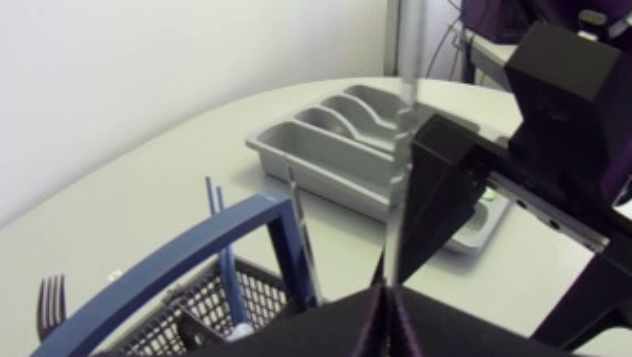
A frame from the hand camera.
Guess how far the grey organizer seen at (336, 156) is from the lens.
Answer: About 63.0 centimetres from the camera.
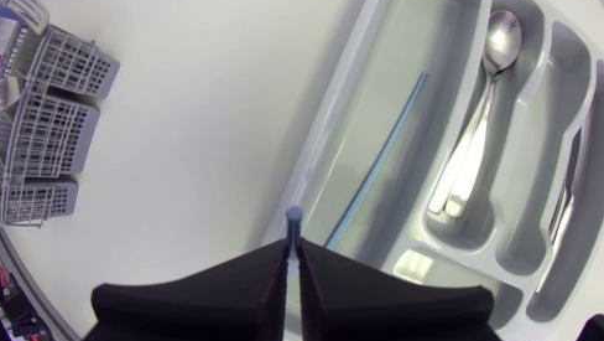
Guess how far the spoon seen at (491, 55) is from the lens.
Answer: About 19.5 centimetres from the camera.
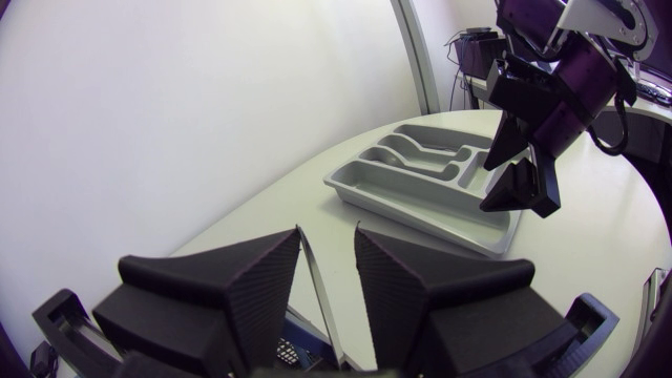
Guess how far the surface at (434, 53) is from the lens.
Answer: About 109.0 centimetres from the camera.
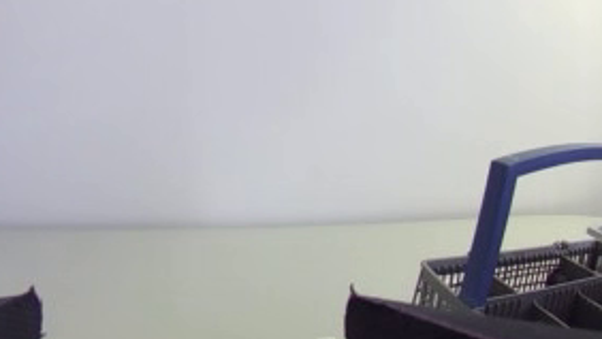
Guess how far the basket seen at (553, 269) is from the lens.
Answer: About 39.4 centimetres from the camera.
